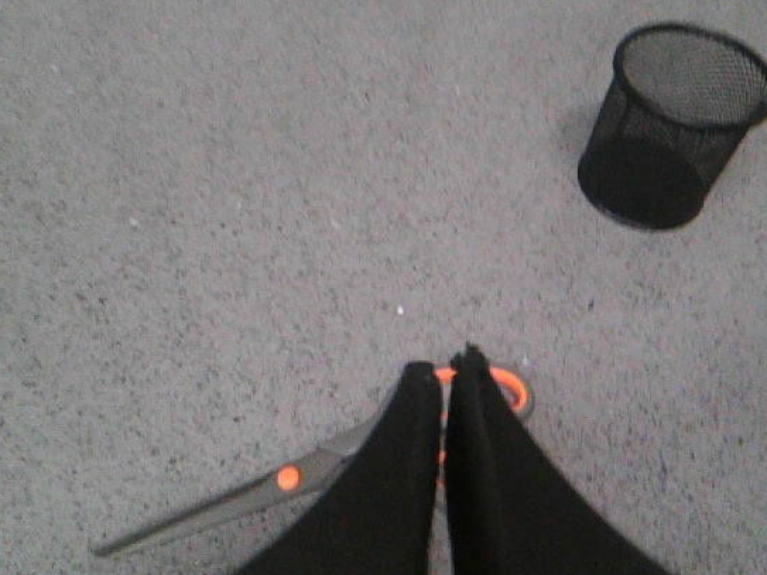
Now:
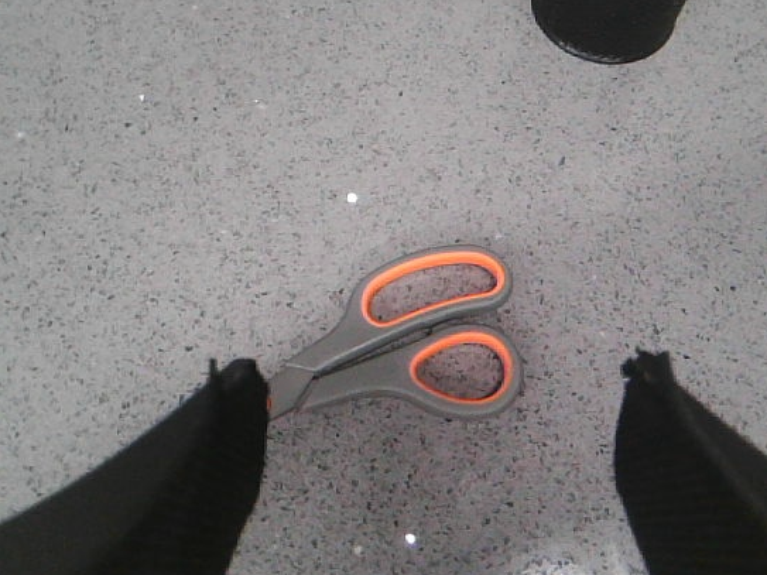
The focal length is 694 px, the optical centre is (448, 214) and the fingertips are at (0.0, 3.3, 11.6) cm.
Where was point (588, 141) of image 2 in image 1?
[616, 292]
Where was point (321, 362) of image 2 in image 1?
[351, 448]
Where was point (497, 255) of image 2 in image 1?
[523, 377]
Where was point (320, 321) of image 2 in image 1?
[355, 412]
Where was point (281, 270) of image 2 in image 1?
[329, 363]
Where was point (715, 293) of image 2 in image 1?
[723, 443]
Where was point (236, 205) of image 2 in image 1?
[298, 302]
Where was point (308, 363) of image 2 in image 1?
[340, 448]
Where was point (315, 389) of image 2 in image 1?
[342, 472]
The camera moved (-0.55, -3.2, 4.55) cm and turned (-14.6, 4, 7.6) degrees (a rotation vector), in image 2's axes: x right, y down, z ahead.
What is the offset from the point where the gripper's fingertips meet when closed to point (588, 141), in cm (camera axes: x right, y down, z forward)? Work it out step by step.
Same point in image 1: (616, 292)
Lens distortion: small
With the camera's turn undone = (616, 292) rotated by (14.6, -4, -7.6) degrees = (563, 95)
Disparity in y = 95 − 141 = -46 px
Pixels from centre = 95 − 214 = -119 px
Depth = (focal length × move down − pixels from centre × move ahead) ÷ disparity = (694 × (-3.2) − (-119) × 4.55) ÷ (-46) = (-2220.8 − (-541.45)) ÷ (-46) = -1679.35 ÷ (-46) = 36.5 cm
Right of the camera = (x − centre x) × depth ÷ focal length = (588 − 448) × 36.5 ÷ 694 = 7.4 cm
Down from the camera = (y − centre y) × depth ÷ focal length = (141 − 214) × 36.5 ÷ 694 = -3.8 cm
From the fingertips = (right, down, depth) − fingertips = (7.4, -3.8, 36.5) − (0.0, 3.3, 11.6) = (7.4, -7.1, 24.9) cm
Between the fingers? no
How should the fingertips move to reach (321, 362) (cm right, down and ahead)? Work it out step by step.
Same point in image 1: (351, 448)
Lens distortion: small
With the camera's turn undone = (351, 448) rotated by (14.6, -4, -7.6) degrees = (327, 278)
Disparity in y = 278 − 362 = -84 px
Pixels from centre = 278 − 214 = 64 px
Depth = (focal length × move down − pixels from centre × move ahead) ÷ disparity = (694 × (-3.2) − 64 × 4.55) ÷ (-84) = (-2220.8 − 291.2) ÷ (-84) = -2512 ÷ (-84) = 29.9 cm
Right of the camera = (x − centre x) × depth ÷ focal length = (321 − 448) × 29.9 ÷ 694 = -5.5 cm
Down from the camera = (y − centre y) × depth ÷ focal length = (362 − 214) × 29.9 ÷ 694 = 6.4 cm
From the fingertips = (right, down, depth) − fingertips = (-5.5, 6.4, 29.9) − (0.0, 3.3, 11.6) = (-5.5, 3.1, 18.3) cm
Between the fingers? no
